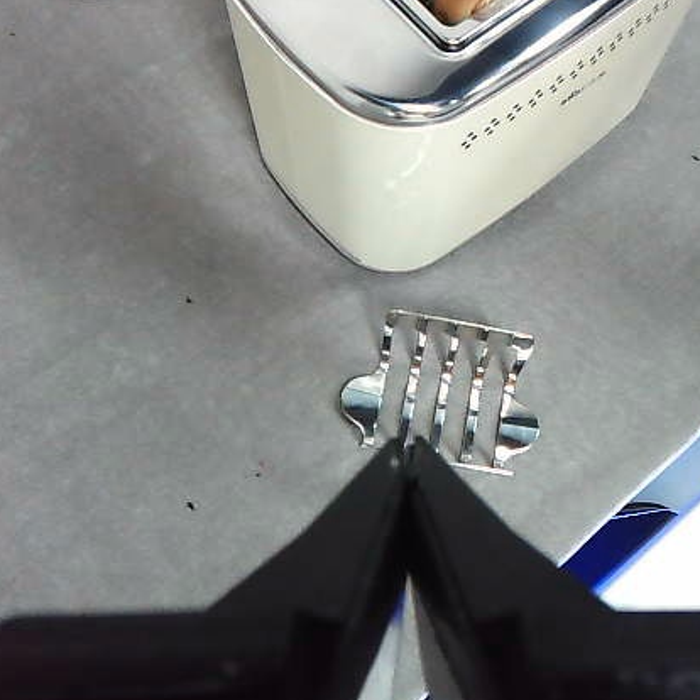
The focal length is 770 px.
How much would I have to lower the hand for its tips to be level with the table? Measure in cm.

31 centimeters

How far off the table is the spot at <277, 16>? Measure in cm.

18 centimeters

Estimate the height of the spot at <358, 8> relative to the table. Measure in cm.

18 centimeters

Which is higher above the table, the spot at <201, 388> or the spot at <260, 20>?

the spot at <260, 20>

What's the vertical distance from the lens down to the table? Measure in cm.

44 centimeters

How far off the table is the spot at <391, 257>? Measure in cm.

4 centimeters

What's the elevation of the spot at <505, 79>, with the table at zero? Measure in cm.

18 centimeters

